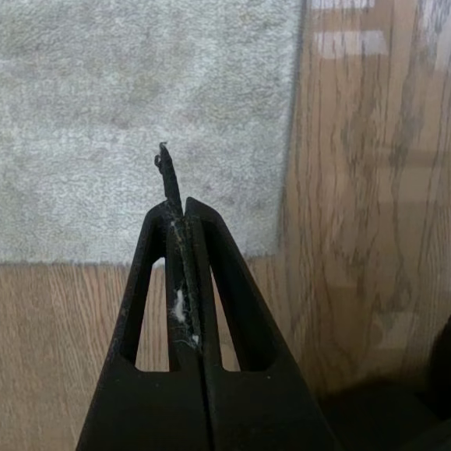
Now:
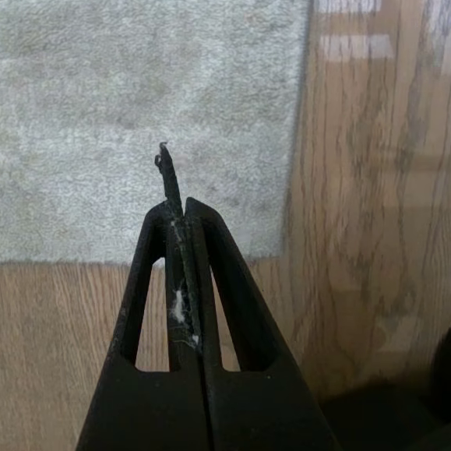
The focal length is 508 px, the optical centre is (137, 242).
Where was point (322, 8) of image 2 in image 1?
[315, 5]
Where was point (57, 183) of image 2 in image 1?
[51, 184]
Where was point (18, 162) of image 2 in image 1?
[12, 163]
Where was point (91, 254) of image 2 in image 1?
[87, 254]
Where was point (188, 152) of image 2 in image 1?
[182, 151]
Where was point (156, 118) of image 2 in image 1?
[150, 118]
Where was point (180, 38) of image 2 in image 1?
[173, 37]
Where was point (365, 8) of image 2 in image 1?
[358, 5]
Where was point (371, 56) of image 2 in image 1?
[365, 53]
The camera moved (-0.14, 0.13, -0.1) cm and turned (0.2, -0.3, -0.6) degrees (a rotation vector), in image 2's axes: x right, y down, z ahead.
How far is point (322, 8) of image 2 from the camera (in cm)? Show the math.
In image 1: (315, 5)
Lens distortion: small
Without the rotation = (315, 5) rotated by (-0.2, 0.3, 0.6) degrees = (320, 9)
Shift in x = 320 - 322 = -2 px, too small to triangulate
Depth by eye ≈ 41.1 cm
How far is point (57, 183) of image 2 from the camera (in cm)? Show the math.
In image 1: (51, 184)
Lens distortion: small
Without the rotation = (51, 184) rotated by (-0.2, 0.3, 0.6) degrees = (54, 185)
Shift in x = 54 - 57 = -3 px, too small to triangulate
Depth by eye ≈ 46.4 cm
